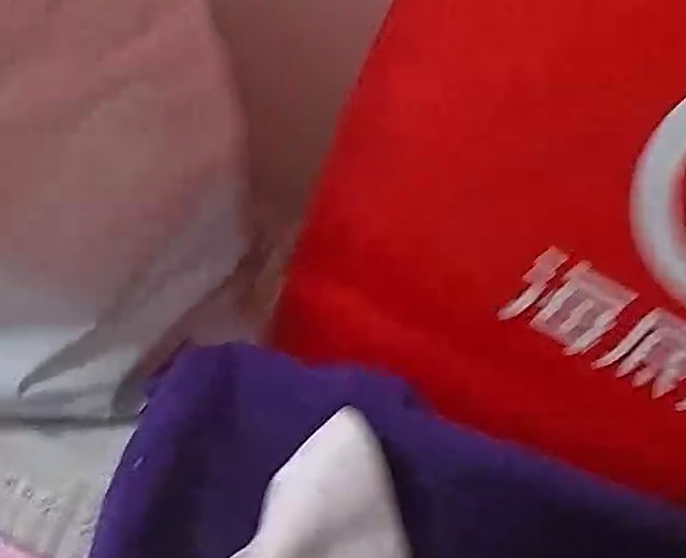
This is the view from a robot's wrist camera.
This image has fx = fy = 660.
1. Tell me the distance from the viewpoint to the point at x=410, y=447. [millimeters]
201 millimeters.
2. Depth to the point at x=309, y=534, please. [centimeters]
15.1 centimeters.
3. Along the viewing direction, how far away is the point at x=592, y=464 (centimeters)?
21.6 centimeters.
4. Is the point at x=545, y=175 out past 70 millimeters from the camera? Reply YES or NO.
YES.
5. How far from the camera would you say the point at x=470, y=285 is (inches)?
7.6 inches.
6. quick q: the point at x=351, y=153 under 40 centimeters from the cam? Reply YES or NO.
YES.
